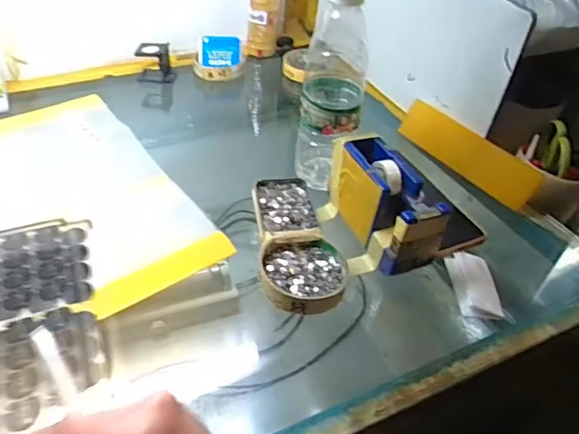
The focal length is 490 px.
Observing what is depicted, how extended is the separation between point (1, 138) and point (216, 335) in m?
0.385

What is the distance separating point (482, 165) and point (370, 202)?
0.185 metres

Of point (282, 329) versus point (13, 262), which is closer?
point (13, 262)

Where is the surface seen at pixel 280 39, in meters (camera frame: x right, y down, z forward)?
(-0.017, -0.327, 0.873)

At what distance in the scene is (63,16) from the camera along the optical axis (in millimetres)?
739

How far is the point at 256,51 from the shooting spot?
83.7 cm

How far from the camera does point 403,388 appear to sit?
40.4 cm

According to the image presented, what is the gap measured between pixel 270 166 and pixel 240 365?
0.435 m

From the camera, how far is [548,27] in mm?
559

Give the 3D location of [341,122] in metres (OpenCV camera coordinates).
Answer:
(0.054, -0.100, 0.507)

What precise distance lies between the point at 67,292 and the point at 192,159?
0.497m

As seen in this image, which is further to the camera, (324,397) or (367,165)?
(324,397)

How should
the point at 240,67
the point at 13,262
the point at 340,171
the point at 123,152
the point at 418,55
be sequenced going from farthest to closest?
the point at 240,67 → the point at 418,55 → the point at 123,152 → the point at 340,171 → the point at 13,262

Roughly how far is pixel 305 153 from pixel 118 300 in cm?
27.8

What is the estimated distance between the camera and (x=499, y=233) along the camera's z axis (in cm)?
63.2

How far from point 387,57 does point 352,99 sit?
9.26 inches

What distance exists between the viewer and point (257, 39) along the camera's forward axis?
82.6 centimetres

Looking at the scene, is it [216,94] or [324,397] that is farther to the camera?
[216,94]

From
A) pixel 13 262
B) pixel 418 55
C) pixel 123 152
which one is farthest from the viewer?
pixel 418 55

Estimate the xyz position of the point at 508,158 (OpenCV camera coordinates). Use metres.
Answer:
(0.239, -0.066, 0.555)

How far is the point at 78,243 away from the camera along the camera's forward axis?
0.470 m

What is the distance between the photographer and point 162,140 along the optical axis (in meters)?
0.879

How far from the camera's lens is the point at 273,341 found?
635 millimetres
